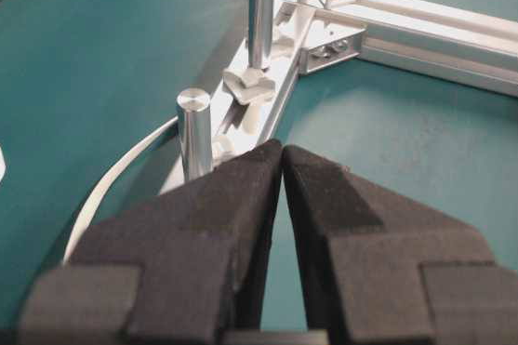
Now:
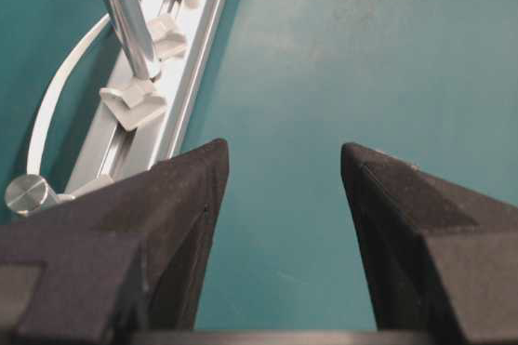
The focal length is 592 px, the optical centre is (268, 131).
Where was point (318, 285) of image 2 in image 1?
out of view
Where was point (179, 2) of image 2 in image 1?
[235, 126]
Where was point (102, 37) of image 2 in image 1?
[152, 148]
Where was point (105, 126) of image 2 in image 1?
hidden
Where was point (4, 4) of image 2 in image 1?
[62, 104]
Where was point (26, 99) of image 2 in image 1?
[68, 198]
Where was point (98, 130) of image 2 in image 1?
hidden
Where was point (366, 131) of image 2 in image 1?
hidden
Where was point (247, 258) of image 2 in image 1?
out of view
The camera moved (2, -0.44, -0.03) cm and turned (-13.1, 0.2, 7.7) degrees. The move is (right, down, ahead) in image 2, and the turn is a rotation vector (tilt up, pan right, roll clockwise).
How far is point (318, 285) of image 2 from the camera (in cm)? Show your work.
In image 1: out of view, so can't triangulate
Estimated depth ≈ 22.6 cm
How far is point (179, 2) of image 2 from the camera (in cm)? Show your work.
In image 1: (235, 126)
Lens distortion: small
With the camera's turn undone = (235, 126) rotated by (13.1, -0.2, -7.7) degrees = (222, -7)
Disparity in x = 222 - 179 = 43 px
Pixels from centre = 222 - 268 = -46 px
Depth = (focal length × move right - pixels from centre × move ahead) / disparity = (592 × 2 - (-46) × (-0.03)) / 43 = (1184 - 1.38) / 43 = 1182.62 / 43 = 27.5 cm
